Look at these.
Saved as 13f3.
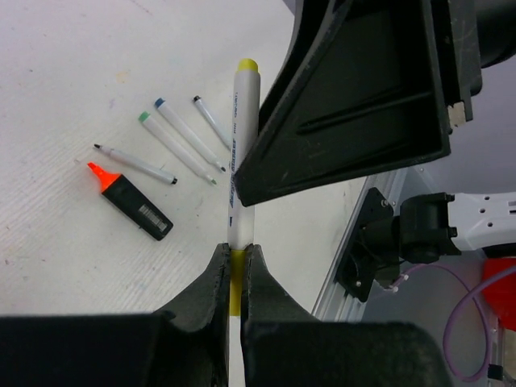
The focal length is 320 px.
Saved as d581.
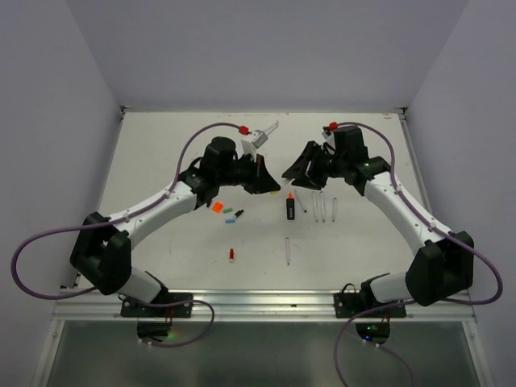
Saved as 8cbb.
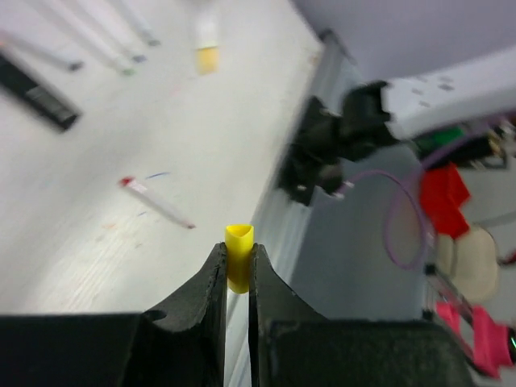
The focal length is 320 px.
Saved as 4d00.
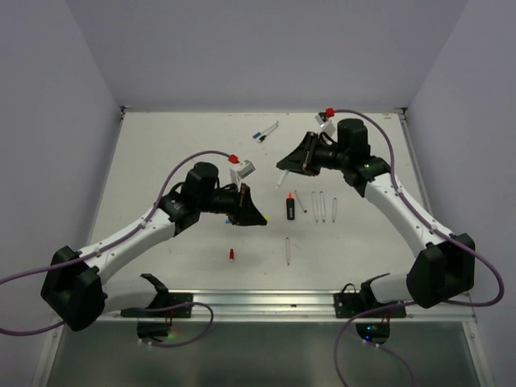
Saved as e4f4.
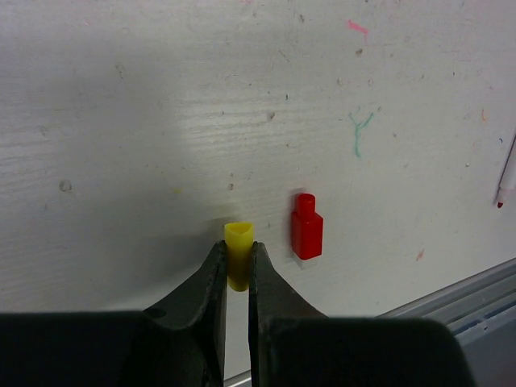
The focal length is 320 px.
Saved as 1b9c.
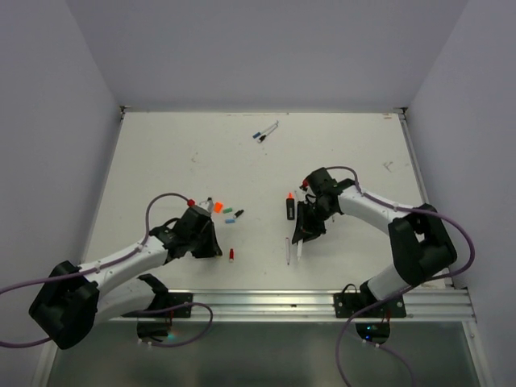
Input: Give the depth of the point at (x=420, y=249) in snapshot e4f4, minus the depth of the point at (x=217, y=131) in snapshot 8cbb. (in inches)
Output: -6.8 inches.
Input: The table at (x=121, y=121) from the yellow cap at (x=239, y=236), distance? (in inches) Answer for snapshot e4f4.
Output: 2.5 inches.
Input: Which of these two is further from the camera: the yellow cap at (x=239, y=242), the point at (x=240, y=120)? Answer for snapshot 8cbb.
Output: The point at (x=240, y=120).
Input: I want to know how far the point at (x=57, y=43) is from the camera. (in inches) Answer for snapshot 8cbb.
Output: 11.3 inches.
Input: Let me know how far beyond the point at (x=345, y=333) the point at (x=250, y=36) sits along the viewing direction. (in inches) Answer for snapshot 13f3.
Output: 17.5 inches.
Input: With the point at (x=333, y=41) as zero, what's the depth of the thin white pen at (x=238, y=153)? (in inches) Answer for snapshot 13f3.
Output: 1.4 inches.
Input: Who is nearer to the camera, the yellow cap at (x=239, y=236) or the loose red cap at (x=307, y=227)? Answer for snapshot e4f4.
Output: The yellow cap.
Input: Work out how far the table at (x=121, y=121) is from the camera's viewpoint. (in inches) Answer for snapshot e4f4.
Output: 4.6 inches.
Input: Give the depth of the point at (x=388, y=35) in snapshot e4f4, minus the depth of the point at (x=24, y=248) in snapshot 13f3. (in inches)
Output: -4.4 inches.
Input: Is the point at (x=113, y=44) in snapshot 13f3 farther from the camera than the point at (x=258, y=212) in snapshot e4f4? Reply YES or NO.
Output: YES.
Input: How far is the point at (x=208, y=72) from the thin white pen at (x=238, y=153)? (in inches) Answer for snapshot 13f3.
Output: 12.2 inches.
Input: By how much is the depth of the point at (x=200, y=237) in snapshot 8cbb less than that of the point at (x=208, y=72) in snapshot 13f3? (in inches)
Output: 2.3 inches.
